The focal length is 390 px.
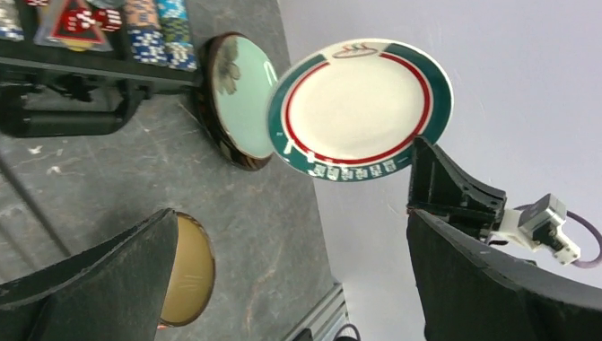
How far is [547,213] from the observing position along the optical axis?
401mm

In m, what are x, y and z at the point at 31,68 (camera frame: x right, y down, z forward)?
(-0.217, -0.082, 0.308)

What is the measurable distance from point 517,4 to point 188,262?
29.16 inches

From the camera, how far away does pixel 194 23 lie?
0.598 metres

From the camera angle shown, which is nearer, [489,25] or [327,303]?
[489,25]

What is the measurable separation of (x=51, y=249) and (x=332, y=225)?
2.113 ft

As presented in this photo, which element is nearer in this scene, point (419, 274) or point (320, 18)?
point (419, 274)

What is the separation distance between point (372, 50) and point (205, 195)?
321mm

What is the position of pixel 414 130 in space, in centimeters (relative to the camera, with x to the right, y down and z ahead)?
(12.9, -4.5, 44.0)

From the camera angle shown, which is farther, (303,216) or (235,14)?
(303,216)

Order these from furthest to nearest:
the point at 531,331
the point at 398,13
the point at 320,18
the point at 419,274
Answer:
1. the point at 320,18
2. the point at 398,13
3. the point at 419,274
4. the point at 531,331

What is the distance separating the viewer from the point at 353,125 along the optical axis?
0.445 m

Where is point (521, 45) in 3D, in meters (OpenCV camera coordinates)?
(0.420, -0.238, 0.732)

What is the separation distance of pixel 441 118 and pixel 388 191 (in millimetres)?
463

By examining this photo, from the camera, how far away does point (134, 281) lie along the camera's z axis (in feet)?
0.347

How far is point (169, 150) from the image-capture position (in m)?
0.507

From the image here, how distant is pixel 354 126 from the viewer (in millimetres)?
445

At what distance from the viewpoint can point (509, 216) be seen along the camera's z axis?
1.427 feet

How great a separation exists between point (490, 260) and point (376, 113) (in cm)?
35.1

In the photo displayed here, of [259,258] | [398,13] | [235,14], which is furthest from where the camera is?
[398,13]

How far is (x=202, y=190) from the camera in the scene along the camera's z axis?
1.812 ft

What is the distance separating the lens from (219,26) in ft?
2.169

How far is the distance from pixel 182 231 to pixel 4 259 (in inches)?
6.10
